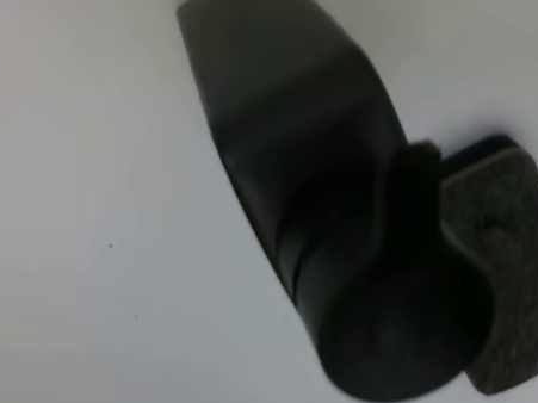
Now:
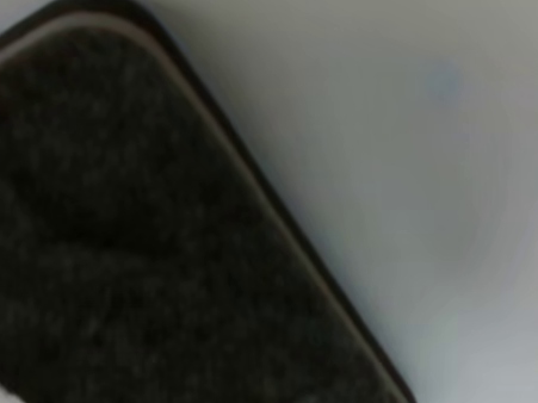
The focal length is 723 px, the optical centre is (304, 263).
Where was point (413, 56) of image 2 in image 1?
out of view
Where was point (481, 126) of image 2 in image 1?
out of view
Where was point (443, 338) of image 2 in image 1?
out of view
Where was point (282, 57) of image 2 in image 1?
out of view
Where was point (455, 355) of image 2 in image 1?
out of view
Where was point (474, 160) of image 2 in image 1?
out of view
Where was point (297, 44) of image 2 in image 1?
out of view
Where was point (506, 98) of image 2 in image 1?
out of view
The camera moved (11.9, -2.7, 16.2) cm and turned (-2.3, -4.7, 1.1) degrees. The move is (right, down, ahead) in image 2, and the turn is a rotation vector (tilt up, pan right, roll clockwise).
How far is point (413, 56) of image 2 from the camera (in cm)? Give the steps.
Same point in image 1: out of view, so can't triangulate
Estimated depth ≈ 11.7 cm
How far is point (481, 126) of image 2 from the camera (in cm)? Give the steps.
Same point in image 1: out of view, so can't triangulate
Estimated depth ≈ 12.7 cm
